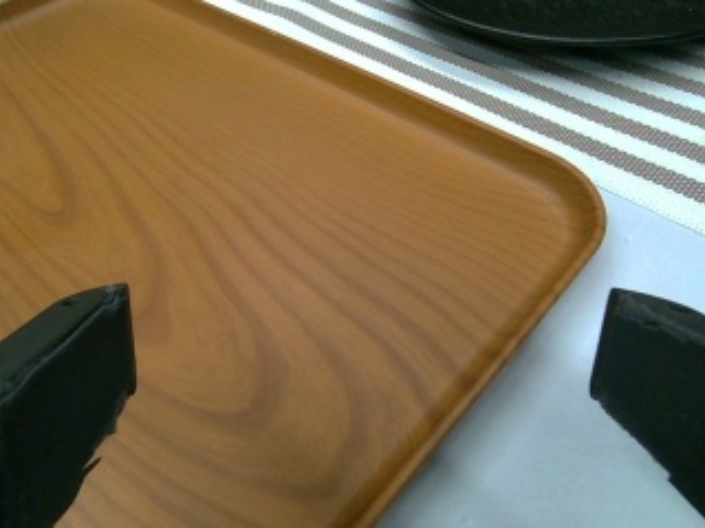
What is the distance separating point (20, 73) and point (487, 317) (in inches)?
11.37

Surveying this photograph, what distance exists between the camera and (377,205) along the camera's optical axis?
18.8cm

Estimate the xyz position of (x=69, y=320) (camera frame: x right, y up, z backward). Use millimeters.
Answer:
(-43, -9, -70)

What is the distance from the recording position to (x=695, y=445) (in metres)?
0.07

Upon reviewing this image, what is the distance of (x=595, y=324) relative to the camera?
0.522 feet

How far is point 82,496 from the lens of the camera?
0.411ft

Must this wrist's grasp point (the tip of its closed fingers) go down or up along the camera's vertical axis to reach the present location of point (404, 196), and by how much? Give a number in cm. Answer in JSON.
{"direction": "up", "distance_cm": 3.3}

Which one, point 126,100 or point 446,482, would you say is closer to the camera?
point 446,482

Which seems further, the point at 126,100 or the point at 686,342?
the point at 126,100

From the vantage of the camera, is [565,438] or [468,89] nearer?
[565,438]

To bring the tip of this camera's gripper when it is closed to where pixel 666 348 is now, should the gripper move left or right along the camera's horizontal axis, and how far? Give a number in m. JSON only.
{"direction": "right", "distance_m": 0.049}

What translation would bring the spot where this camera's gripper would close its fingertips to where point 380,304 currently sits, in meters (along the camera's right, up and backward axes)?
(0.009, -0.007, -0.048)

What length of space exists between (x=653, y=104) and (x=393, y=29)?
5.45 inches

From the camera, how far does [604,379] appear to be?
9.1 cm

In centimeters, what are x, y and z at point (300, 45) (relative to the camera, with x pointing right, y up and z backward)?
(-2.7, 11.5, -24.8)

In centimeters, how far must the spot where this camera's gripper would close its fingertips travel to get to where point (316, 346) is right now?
4.6

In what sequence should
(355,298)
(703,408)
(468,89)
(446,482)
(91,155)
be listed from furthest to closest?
(468,89), (91,155), (355,298), (446,482), (703,408)

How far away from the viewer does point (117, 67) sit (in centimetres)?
26.1

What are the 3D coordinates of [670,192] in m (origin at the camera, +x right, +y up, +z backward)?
(0.122, 0.028, -0.193)

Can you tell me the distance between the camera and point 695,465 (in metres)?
0.07

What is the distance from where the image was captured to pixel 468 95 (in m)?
0.24

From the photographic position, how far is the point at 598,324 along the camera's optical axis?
6.23 inches

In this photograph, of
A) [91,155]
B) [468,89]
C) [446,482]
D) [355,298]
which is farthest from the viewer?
[468,89]

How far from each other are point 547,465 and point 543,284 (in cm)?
5.8

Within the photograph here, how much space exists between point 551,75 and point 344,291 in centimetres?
16.4

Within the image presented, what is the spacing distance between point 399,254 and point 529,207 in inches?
2.10

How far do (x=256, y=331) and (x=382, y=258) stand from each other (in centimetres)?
5.1
